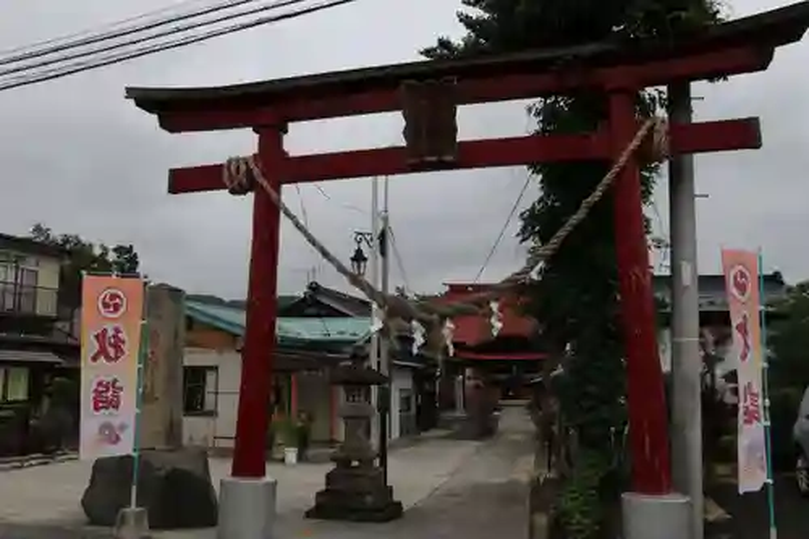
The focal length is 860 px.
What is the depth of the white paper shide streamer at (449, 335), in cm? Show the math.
Edge pixels: (449, 319), (448, 356)
Actual size: about 33.8 cm
Size in the image = sqrt((449 - 448)^2 + (356 - 319)^2) = 37 px
Distance from the camera = focal length * actual size / size in the image = 860 * 33.8 / 37 = 785.6 cm
